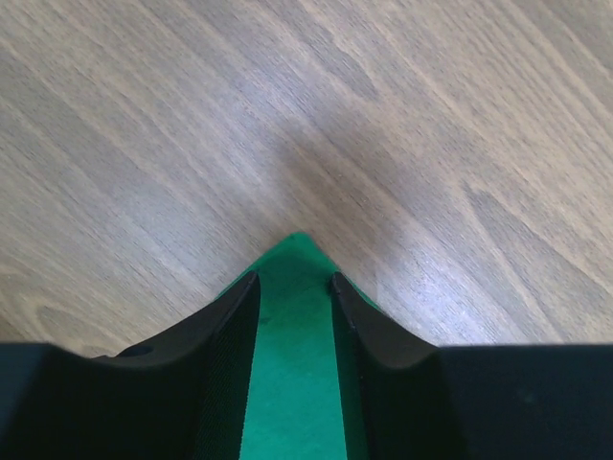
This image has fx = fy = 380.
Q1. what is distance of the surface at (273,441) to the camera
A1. 173 millimetres.

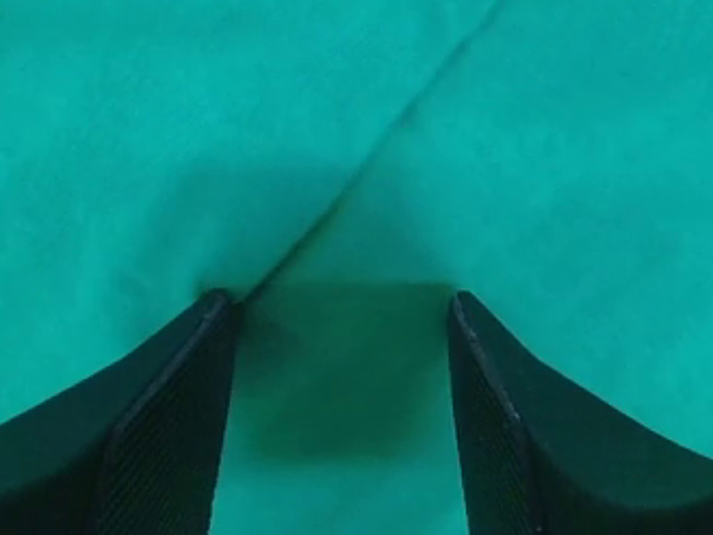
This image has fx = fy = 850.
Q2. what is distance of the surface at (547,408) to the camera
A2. 93 millimetres.

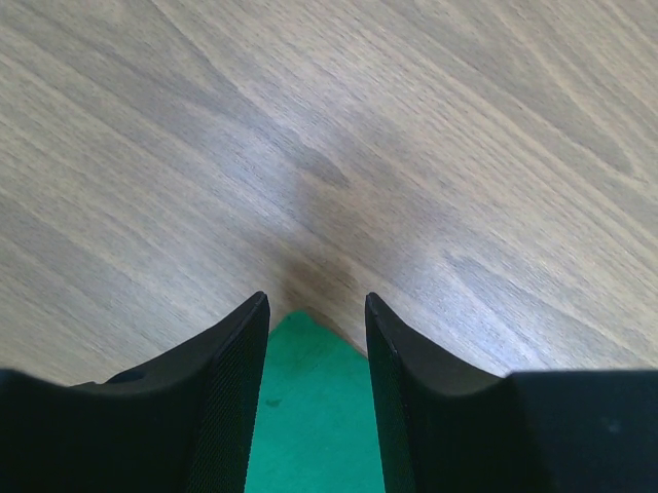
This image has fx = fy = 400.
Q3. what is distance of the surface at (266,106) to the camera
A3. 157 millimetres.

